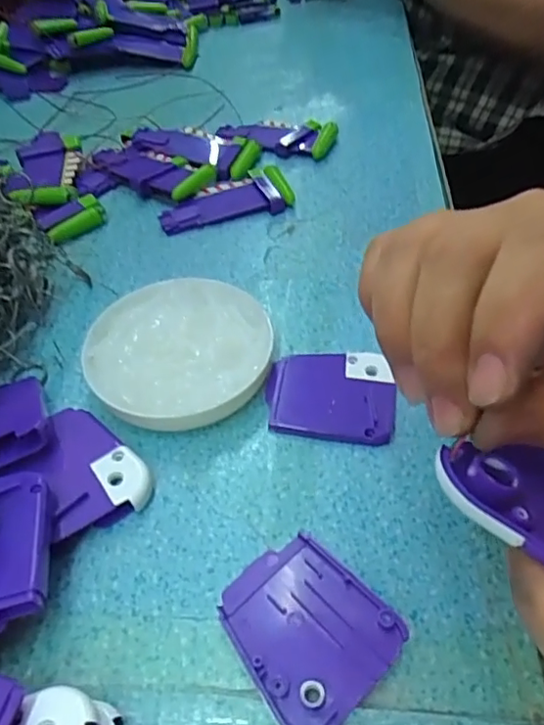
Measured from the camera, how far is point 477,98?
635 millimetres

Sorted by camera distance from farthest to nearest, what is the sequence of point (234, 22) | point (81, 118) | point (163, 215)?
point (234, 22)
point (81, 118)
point (163, 215)

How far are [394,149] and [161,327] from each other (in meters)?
0.25

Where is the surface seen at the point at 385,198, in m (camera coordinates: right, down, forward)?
(0.077, -0.111, 0.389)

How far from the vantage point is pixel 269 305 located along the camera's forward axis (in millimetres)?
324

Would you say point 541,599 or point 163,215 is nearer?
point 541,599

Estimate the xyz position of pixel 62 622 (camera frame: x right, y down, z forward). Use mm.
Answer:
(-79, 98, 216)

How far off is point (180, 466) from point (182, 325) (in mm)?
70

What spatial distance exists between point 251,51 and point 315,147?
0.22 metres

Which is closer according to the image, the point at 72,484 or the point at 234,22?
the point at 72,484

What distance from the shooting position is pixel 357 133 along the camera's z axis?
0.45 meters

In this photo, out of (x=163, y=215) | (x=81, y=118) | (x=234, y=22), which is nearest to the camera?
(x=163, y=215)

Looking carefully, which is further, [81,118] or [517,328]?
[81,118]

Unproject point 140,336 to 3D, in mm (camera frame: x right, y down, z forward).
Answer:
(-64, -13, 279)

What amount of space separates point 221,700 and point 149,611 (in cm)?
4.2

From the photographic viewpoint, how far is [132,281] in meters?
0.35

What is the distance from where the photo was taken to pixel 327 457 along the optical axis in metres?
0.26

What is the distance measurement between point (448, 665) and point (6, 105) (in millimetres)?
552

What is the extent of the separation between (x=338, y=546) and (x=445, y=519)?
1.83 inches

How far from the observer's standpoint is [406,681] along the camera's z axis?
0.647 ft

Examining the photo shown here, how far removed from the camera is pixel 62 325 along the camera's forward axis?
12.74 inches

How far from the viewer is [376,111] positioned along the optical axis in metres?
0.47

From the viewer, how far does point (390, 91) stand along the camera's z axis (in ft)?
1.65
